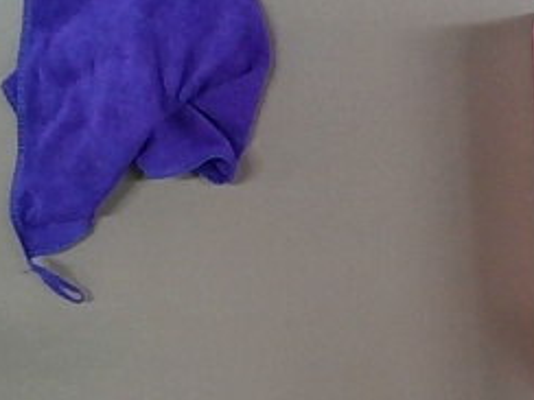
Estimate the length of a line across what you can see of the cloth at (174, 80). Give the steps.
True size ≈ 15.9 cm
Opposite edges: (19, 62), (260, 91)
Apparent size = √((260 - 19)² + (91 - 62)²) = 243 px
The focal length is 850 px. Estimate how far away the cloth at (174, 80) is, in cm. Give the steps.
Distance = focal length × true size / apparent size = 850 × 15.9 / 243 = 55.6 cm
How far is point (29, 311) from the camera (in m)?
0.595
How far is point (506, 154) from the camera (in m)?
0.576
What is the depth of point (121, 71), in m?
0.533
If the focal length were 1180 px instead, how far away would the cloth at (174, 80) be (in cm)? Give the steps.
Distance = focal length × true size / apparent size = 1180 × 15.9 / 243 = 77.2 cm
